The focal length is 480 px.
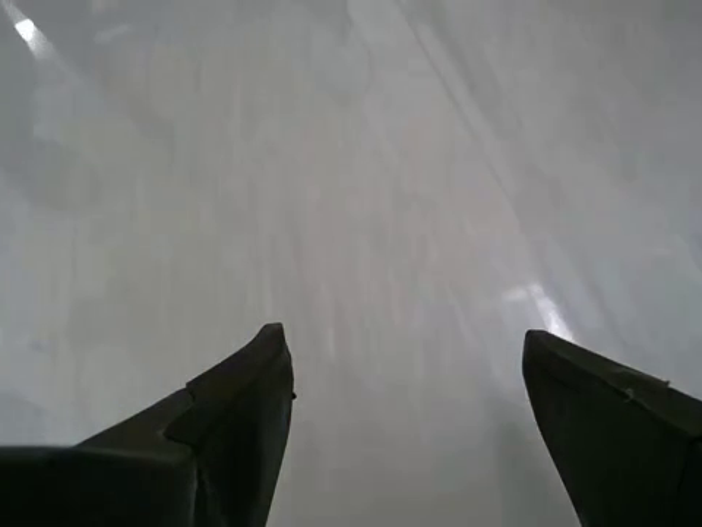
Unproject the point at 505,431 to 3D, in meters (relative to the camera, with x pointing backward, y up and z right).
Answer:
(-0.133, -0.048, 0.044)

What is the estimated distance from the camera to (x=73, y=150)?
23.4cm

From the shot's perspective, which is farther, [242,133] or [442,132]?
[242,133]

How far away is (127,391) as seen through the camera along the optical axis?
0.555 ft

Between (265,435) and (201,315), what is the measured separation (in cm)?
10.1

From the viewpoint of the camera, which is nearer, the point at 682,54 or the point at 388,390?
the point at 388,390

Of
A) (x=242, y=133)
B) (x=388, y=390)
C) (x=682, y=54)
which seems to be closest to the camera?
(x=388, y=390)

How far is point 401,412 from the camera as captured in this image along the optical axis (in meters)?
0.14

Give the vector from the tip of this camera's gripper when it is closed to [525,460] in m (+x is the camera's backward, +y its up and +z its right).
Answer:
(-0.019, -0.035, 0.034)

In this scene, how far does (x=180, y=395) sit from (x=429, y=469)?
0.09 metres

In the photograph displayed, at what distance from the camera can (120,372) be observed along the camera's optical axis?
6.83 inches

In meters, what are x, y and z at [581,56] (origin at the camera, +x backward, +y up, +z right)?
(-0.180, 0.081, 0.090)

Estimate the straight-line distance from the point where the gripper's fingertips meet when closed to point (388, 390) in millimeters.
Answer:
43

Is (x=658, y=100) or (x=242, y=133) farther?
(x=242, y=133)

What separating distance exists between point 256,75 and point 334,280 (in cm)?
11.7

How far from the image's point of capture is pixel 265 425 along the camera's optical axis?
84 mm

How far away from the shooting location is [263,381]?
8.2 centimetres

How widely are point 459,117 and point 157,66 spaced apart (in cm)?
16.1

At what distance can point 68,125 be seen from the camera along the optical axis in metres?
0.24

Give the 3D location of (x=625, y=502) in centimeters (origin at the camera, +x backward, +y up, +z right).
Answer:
(-7.0, -3.6, 4.2)

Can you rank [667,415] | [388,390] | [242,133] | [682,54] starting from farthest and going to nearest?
[242,133], [682,54], [388,390], [667,415]

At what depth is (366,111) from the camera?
0.648 feet

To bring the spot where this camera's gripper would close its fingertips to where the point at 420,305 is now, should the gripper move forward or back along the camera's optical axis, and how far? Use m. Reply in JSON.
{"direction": "forward", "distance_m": 0.047}

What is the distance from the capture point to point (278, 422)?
0.09 metres

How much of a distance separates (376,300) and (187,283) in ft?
0.25

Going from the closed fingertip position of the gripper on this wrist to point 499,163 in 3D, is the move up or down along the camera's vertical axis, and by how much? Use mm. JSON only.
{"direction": "up", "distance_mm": 55}
